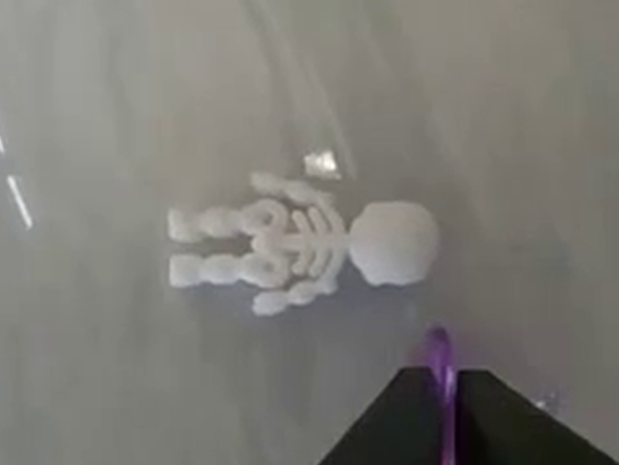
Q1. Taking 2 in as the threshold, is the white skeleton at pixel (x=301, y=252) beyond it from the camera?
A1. Yes

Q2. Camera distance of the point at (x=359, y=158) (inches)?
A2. 4.6

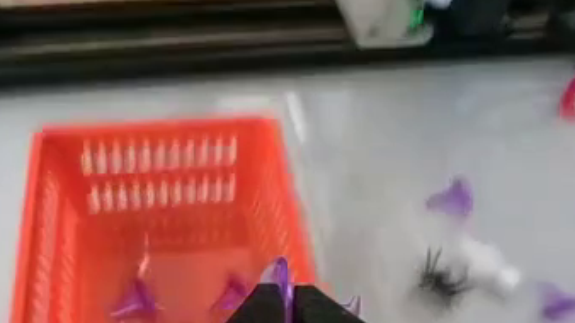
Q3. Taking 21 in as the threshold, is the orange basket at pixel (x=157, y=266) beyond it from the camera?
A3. No

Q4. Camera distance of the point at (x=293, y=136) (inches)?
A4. 13.6

